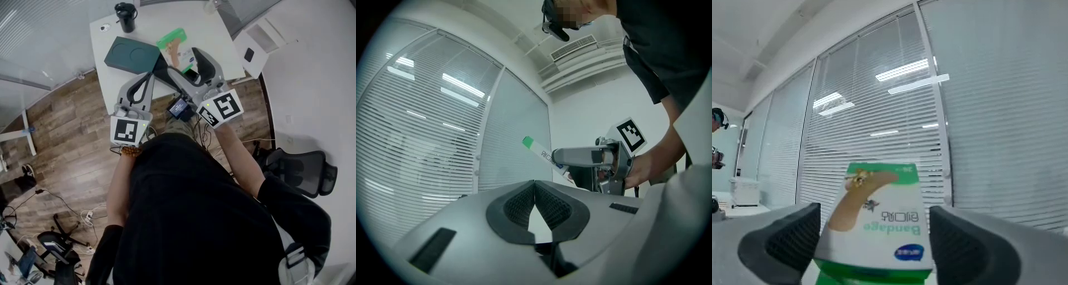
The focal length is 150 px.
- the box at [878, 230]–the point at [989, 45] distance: 956 mm
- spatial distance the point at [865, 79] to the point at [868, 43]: 378 mm
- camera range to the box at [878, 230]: 90 mm
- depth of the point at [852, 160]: 886 mm
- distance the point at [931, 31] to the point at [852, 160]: 972 mm
